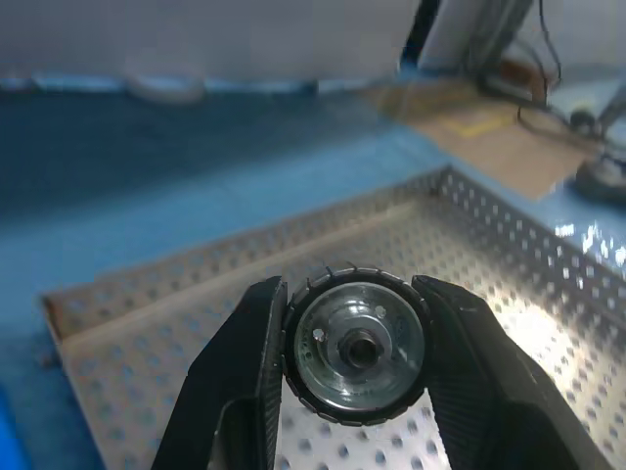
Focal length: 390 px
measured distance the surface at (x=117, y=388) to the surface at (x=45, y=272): 10.5 cm
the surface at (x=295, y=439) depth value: 21.3 cm
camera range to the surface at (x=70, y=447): 18.2 cm
